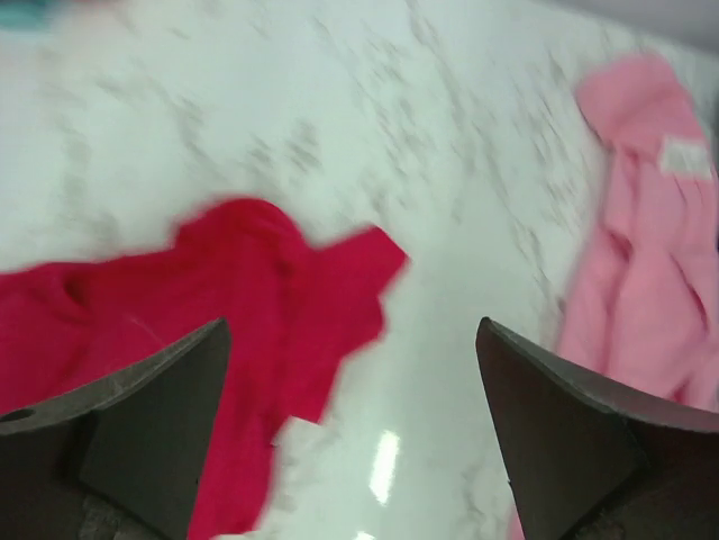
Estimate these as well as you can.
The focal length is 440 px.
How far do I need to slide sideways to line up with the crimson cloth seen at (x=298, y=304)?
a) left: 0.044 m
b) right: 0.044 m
a
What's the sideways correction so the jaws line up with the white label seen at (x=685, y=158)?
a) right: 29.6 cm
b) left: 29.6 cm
a
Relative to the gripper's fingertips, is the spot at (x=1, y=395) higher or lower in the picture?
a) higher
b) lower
b
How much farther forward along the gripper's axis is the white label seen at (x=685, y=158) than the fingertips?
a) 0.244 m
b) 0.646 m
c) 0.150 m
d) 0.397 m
a
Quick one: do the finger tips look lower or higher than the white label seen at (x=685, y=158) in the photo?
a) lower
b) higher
a
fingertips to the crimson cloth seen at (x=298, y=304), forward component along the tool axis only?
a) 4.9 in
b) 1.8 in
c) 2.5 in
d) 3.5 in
a
